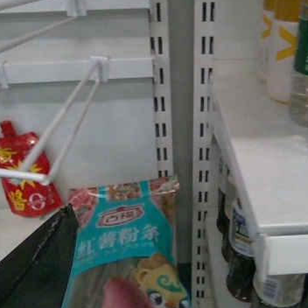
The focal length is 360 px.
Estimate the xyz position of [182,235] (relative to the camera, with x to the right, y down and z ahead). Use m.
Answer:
(0.061, 0.173, 0.753)

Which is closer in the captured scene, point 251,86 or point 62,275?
point 62,275

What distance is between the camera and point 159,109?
59.2cm

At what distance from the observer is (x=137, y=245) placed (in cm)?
50.3

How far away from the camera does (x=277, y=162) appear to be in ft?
1.055

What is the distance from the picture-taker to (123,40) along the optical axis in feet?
1.690

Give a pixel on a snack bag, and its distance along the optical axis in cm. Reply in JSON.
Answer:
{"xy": [123, 276], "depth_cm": 46.3}

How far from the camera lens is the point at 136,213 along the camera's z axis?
569 millimetres

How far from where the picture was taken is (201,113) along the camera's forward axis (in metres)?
0.591

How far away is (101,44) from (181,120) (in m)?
0.191

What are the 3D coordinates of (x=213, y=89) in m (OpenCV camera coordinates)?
(0.085, -0.091, 0.494)

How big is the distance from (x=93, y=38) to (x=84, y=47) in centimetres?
1.8

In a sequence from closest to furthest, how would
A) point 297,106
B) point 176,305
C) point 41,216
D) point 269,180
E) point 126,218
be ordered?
point 269,180, point 297,106, point 176,305, point 126,218, point 41,216

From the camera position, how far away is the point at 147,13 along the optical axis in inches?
19.50

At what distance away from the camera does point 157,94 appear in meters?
0.575

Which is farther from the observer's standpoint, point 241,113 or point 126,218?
point 126,218

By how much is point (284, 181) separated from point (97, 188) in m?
0.417

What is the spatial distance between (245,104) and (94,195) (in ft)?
1.075
